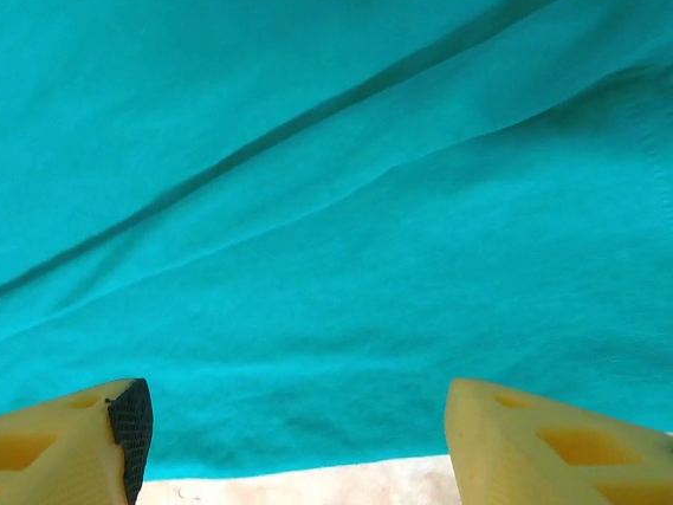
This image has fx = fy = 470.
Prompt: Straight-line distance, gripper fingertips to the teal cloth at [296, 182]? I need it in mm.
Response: 85

